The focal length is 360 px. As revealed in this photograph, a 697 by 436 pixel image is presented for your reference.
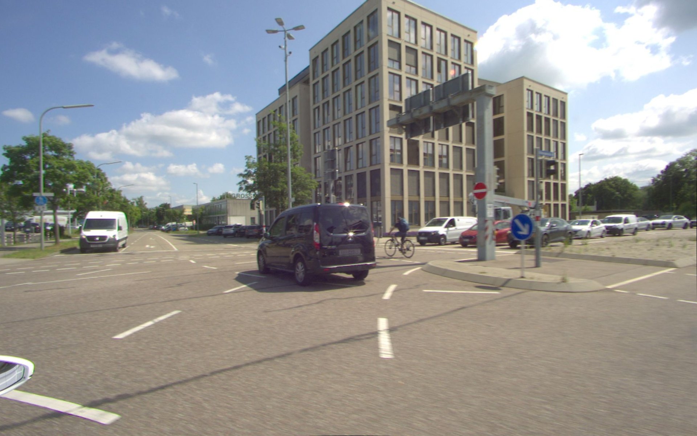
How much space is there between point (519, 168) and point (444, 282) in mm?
55036

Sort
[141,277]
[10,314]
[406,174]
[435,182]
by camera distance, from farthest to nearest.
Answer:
[435,182], [406,174], [141,277], [10,314]

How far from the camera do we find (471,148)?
48.7 meters

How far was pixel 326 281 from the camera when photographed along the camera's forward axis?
9.24 meters

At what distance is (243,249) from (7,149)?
58.5 ft

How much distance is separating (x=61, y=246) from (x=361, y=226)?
25.9 m

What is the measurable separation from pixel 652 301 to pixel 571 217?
79.0m

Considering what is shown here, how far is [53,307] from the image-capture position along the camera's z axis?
6662 mm

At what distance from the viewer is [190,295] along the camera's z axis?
297 inches

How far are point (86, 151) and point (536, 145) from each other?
59525 mm

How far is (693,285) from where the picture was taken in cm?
842

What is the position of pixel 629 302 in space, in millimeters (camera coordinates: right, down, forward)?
(5298, 1415, 6726)

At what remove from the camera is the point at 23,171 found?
81.0 feet

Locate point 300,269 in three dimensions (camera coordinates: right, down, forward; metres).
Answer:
(-1.15, 1.01, 8.32)

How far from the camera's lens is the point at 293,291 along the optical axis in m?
7.94

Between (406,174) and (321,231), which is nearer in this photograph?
(321,231)

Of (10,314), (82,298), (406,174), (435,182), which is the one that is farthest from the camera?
(435,182)

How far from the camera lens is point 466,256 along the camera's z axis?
15.3 metres

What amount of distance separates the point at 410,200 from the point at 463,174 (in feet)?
34.2

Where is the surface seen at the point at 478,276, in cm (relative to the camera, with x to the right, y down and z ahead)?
(319, 123, 878)

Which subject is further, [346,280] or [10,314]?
[346,280]

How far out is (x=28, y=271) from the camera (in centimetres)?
1285

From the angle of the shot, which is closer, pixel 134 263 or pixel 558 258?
pixel 558 258
